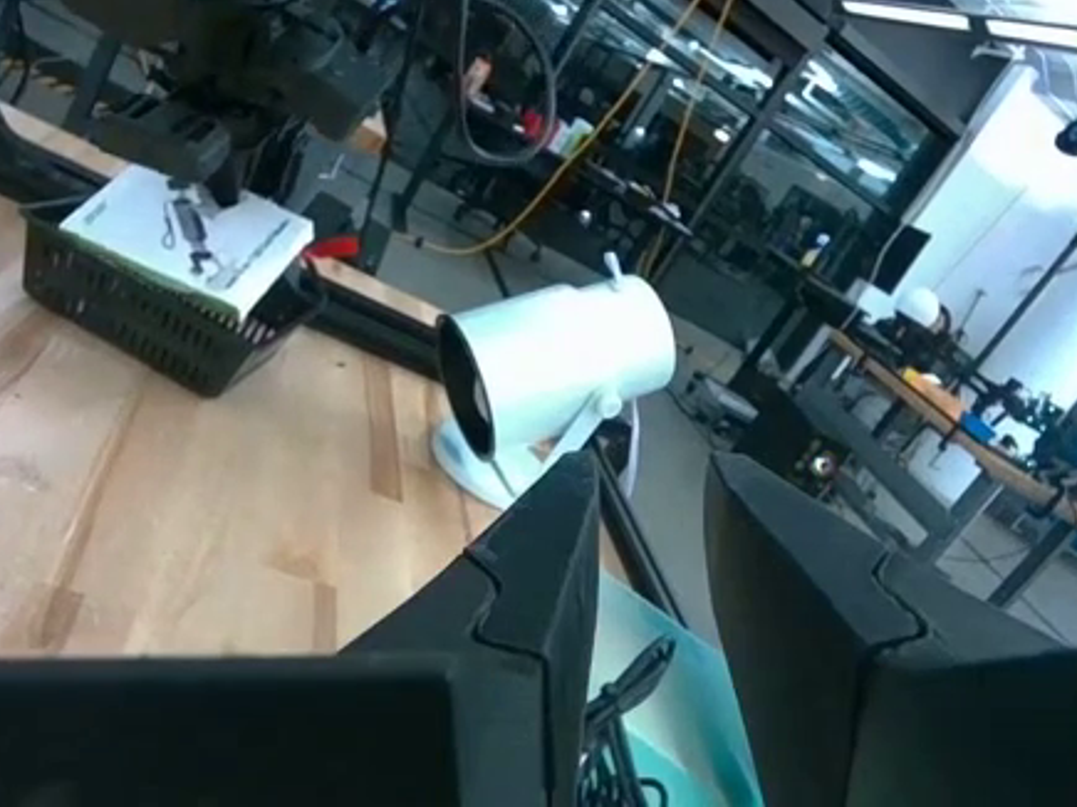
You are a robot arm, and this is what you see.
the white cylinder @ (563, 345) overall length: 170 millimetres
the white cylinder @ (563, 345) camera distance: 549 millimetres
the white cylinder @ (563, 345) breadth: 92 millimetres
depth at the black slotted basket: 482 millimetres
